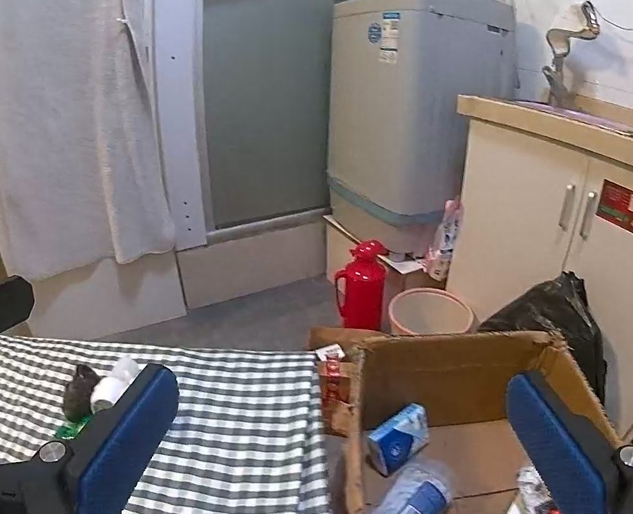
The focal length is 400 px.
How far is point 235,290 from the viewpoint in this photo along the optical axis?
151.1cm

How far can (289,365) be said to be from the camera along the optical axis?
47.9cm

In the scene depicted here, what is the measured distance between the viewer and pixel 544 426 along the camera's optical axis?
0.080 m

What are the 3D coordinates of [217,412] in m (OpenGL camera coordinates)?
(-0.115, -0.175, -0.417)

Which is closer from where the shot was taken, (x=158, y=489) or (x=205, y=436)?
(x=158, y=489)

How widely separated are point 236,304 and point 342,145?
70.7cm

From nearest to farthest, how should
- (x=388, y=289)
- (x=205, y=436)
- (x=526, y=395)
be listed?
(x=526, y=395) < (x=205, y=436) < (x=388, y=289)

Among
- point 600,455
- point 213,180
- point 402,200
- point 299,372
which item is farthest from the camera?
point 213,180

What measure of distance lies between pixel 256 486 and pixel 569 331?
25.49 inches

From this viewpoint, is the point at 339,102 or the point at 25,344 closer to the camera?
the point at 25,344

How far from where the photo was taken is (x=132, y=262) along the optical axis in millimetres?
1239

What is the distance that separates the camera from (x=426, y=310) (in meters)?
1.113

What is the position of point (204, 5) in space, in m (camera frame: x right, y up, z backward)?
(-0.365, 0.782, -1.026)

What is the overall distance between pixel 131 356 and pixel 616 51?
1.353 metres

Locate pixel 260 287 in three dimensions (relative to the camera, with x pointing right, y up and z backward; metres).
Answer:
(-0.224, -0.120, -1.558)

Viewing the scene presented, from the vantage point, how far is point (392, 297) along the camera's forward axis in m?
1.197

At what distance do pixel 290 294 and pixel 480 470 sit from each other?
3.960 feet

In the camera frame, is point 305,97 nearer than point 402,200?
No

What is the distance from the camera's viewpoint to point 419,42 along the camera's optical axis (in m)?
0.871

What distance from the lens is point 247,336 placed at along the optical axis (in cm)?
132.4

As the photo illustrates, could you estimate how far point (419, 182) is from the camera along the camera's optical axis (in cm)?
105.6

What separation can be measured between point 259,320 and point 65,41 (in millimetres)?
1126

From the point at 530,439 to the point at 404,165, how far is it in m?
1.004
